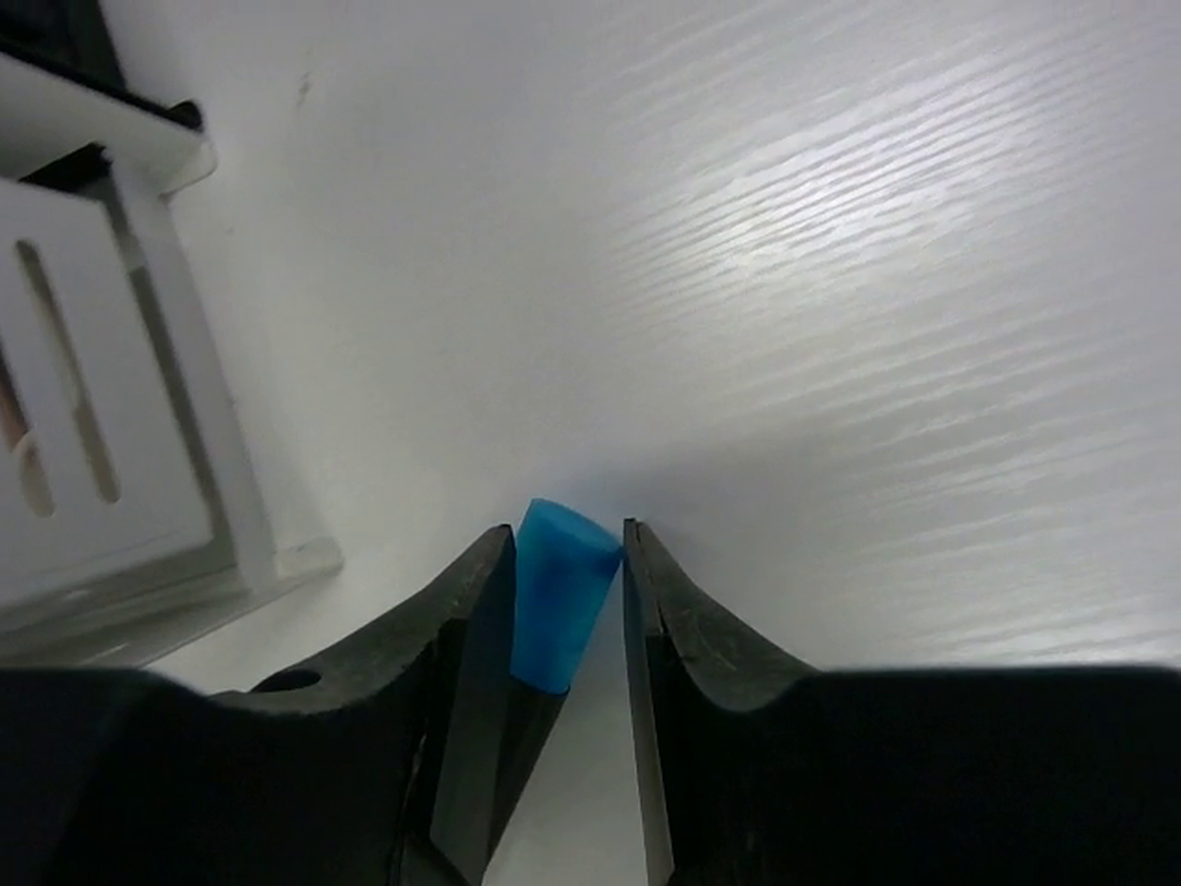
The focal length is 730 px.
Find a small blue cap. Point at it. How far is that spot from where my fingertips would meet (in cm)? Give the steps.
Where the fingertips would meet: at (568, 543), depth ~ 14.9 cm
Small blue cap: at (567, 558), depth ~ 14.9 cm
Forward = object depth - fingertip depth = 14.9 - 14.9 = 0.0 cm
Right of the fingertips ~ 0.0 cm
Down from the fingertips ~ 0.3 cm
Distance = sqrt(forward**2 + right**2 + down**2) = sqrt(0.0**2 + 0.0**2 + 0.3**2) = 0.3 cm
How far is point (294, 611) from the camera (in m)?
0.18
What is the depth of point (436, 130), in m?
0.16
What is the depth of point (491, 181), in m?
0.16
